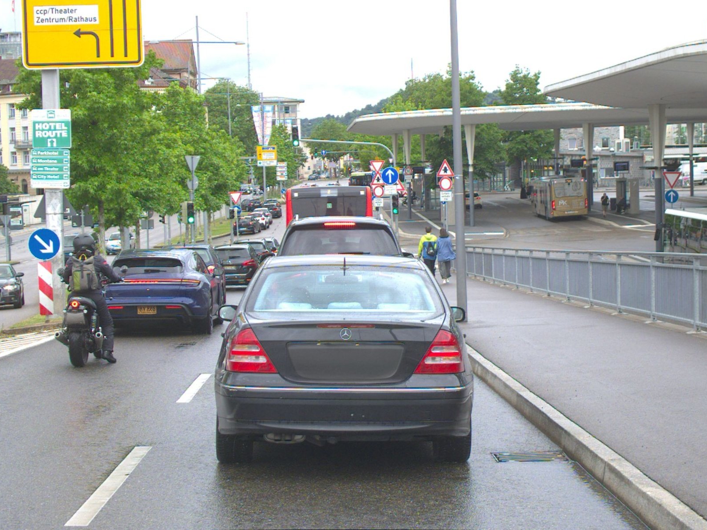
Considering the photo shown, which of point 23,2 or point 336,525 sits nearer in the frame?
point 336,525

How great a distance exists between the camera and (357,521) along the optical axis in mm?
8257

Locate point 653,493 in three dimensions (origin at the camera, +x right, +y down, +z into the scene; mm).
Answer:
(1630, 1233, 8243)

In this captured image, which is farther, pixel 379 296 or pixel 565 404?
pixel 565 404

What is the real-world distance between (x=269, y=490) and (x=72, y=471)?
1649 mm

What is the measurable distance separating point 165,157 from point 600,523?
4168 centimetres

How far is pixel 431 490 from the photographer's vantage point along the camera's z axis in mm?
9324

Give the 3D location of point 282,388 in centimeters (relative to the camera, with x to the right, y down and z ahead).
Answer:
(-43, 74, 917)

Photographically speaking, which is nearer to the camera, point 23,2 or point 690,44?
point 23,2

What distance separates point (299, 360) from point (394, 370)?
580 millimetres

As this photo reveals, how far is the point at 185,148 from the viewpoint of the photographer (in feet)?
186

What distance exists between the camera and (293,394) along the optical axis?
30.2ft

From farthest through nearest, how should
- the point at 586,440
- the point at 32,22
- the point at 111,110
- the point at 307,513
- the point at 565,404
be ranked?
the point at 111,110, the point at 32,22, the point at 565,404, the point at 586,440, the point at 307,513

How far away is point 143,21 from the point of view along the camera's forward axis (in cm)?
2900

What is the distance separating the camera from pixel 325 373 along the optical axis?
925 cm

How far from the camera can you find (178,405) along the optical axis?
1376 cm

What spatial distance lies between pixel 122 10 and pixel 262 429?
20.9 metres

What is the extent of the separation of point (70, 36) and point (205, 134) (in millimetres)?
39185

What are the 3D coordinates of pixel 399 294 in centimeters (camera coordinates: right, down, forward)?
(32, 20, 1040)

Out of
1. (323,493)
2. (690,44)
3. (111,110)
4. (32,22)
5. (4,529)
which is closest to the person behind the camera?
(4,529)

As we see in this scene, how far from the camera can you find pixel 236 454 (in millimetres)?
9923

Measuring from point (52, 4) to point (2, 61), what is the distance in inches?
57.1

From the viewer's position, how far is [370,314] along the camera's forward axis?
9.89 m
